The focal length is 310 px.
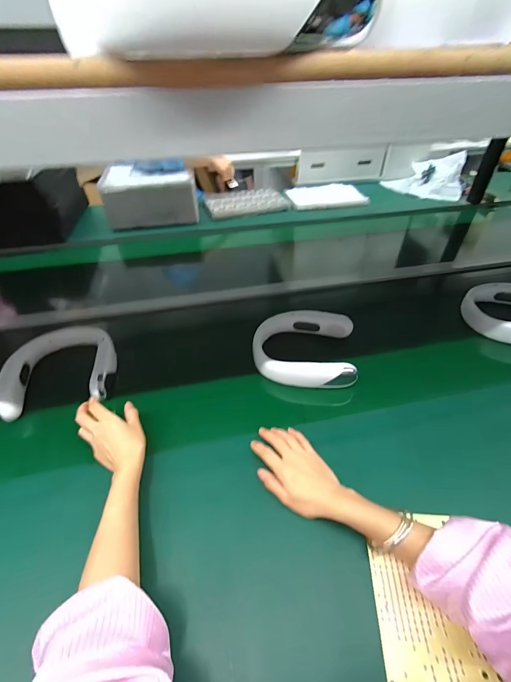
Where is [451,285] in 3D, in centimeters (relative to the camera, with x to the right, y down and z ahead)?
(89.7, -25.1, 141.1)

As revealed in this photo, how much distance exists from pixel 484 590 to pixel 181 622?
1.023 ft

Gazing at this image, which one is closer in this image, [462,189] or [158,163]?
[158,163]

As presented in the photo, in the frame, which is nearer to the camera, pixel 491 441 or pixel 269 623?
pixel 269 623

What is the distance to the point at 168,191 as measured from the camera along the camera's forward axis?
1.113m

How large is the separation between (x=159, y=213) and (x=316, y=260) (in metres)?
1.116

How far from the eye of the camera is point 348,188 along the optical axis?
53.54 inches

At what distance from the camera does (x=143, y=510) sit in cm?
41.9

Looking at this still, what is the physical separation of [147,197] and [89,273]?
428mm

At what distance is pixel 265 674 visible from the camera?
30.2 cm

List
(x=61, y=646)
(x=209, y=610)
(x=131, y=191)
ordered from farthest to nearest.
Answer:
(x=131, y=191), (x=209, y=610), (x=61, y=646)

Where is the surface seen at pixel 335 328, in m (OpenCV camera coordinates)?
(0.174, -0.027, 0.670)

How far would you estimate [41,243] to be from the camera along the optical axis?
115.0 centimetres

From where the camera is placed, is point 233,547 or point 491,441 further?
point 491,441

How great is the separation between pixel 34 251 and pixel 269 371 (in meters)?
1.084

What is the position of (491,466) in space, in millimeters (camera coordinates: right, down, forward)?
(434, 232, 555)

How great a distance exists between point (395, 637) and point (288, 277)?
68.28 inches

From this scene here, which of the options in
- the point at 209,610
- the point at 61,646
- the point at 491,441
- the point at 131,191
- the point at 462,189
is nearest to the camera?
the point at 61,646

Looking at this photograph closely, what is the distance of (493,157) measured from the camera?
115.2 centimetres

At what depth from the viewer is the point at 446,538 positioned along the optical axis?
1.048ft

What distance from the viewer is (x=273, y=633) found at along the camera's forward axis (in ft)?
1.060

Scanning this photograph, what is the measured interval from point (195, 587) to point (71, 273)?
125.6 cm

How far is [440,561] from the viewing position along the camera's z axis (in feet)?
1.020
